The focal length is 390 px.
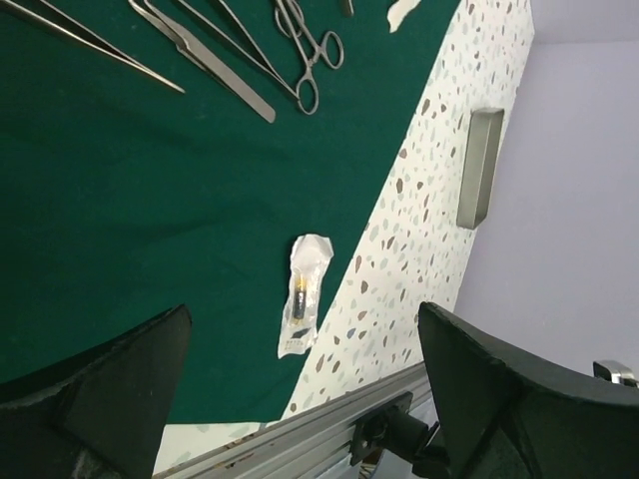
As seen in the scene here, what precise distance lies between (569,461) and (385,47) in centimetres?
36.8

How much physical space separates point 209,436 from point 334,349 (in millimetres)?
171

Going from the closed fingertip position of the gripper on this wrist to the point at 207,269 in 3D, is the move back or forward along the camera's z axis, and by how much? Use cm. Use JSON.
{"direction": "forward", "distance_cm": 10.7}

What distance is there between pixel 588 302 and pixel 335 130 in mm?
667

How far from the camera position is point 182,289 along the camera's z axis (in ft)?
0.799

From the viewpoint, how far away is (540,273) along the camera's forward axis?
78.0 cm

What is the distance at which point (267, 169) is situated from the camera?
277 millimetres

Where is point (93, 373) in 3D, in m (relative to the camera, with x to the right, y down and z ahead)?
(-0.050, 0.028, 0.083)

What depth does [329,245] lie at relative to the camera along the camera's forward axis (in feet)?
1.132

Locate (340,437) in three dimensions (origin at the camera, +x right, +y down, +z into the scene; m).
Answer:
(0.020, 0.256, 0.509)

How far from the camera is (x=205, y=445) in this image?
0.299 m

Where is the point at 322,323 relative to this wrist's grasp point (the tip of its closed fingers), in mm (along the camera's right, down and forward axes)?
(5, 59, 252)

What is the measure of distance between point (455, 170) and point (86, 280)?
549mm

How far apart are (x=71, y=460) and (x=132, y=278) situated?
0.151 m

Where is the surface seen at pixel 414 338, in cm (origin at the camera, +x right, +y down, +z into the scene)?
(15.1, 16.3, 66.1)

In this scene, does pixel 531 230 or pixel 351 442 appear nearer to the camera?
pixel 351 442

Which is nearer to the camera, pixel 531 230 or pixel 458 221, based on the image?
pixel 458 221

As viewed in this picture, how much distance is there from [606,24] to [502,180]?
328 mm

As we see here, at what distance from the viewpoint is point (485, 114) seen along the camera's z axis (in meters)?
0.605

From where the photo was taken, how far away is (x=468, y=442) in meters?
0.099

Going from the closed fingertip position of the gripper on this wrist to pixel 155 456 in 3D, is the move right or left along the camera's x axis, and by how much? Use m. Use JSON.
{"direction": "left", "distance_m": 0.043}

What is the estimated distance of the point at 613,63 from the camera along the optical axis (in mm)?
753

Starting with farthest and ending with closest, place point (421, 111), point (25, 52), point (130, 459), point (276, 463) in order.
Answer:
point (421, 111), point (276, 463), point (25, 52), point (130, 459)

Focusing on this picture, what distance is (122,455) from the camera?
0.311 feet

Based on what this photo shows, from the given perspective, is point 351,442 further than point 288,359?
Yes

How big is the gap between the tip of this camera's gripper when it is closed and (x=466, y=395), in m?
0.067

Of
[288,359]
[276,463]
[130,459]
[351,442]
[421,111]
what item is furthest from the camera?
[351,442]
